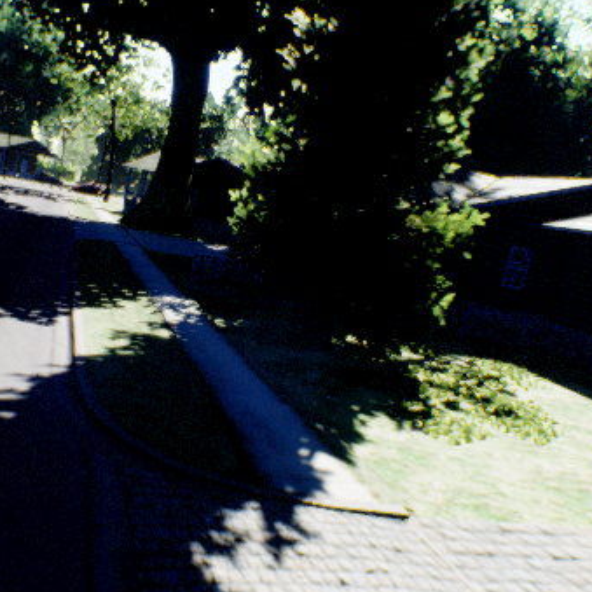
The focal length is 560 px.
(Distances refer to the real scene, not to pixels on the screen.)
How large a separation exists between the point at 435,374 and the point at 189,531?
32.9 feet

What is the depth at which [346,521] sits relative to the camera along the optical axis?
6.09m

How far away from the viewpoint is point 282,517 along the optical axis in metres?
5.77

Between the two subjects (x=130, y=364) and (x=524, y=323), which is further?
(x=524, y=323)

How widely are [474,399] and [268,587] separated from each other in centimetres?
907

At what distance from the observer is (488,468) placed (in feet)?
29.5

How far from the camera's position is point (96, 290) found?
13873 millimetres

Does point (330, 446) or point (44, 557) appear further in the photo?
point (330, 446)

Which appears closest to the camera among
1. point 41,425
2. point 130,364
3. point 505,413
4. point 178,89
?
point 41,425

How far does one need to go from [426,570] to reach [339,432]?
317 cm

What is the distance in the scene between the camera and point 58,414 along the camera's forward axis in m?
6.63

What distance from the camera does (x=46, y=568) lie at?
4.09 metres

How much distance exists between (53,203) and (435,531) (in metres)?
44.7

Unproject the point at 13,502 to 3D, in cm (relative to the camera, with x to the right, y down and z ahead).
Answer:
(-254, 186, 472)

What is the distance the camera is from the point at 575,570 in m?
6.64

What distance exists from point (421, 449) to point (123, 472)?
193 inches

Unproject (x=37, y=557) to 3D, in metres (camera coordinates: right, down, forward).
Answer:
(-2.02, 2.06, 4.16)

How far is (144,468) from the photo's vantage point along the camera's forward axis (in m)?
5.97

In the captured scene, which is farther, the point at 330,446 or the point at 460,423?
the point at 460,423

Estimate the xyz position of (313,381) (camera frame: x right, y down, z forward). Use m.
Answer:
(0.26, 1.65, 11.14)

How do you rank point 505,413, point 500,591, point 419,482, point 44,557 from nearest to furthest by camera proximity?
point 44,557 → point 500,591 → point 419,482 → point 505,413

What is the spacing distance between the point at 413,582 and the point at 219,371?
204 inches

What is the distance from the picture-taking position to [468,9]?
42.0 ft
